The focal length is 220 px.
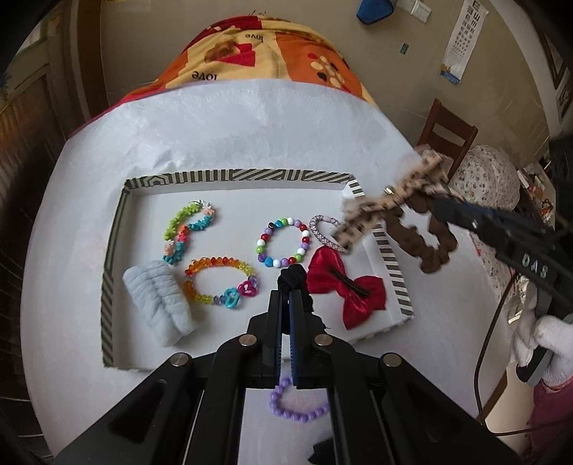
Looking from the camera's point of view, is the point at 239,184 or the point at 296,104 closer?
the point at 239,184

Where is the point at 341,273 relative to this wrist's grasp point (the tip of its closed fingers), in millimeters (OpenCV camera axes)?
(64, 4, 119)

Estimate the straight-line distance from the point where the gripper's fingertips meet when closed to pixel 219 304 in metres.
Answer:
0.11

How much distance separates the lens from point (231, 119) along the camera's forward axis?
32.5 centimetres

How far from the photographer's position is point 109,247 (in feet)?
0.59

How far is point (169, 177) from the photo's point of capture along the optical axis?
24.8 cm

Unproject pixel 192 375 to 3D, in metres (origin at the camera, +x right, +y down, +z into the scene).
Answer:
(-0.031, 0.045, 0.059)

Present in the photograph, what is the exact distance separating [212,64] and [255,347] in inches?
19.31

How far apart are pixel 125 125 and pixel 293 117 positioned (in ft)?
1.02

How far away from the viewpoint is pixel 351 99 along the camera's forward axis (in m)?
0.43

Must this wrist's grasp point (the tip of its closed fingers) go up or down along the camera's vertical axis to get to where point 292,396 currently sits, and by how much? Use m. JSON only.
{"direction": "down", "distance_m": 0.123}

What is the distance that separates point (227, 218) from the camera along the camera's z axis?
27.0 centimetres

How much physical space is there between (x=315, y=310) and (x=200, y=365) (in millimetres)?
186

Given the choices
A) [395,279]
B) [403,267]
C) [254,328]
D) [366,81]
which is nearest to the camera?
[254,328]

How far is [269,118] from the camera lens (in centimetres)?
34.6

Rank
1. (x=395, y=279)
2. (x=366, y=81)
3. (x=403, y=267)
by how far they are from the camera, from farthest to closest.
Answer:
(x=366, y=81)
(x=403, y=267)
(x=395, y=279)

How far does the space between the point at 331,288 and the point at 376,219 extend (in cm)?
9.9

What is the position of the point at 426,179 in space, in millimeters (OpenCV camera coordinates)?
(125, -54, 162)

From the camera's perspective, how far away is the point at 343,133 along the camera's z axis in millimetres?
402

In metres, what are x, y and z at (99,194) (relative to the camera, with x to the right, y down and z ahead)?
(-0.281, -0.069, 0.237)

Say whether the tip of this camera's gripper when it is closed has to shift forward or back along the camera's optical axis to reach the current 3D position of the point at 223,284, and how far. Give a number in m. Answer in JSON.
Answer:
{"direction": "forward", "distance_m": 0.096}

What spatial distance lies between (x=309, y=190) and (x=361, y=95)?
403 mm

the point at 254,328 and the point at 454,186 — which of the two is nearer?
the point at 254,328

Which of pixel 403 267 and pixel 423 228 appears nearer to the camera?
pixel 403 267

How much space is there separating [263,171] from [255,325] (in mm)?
233

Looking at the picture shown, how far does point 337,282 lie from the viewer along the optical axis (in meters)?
0.24

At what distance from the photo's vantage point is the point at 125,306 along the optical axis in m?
0.18
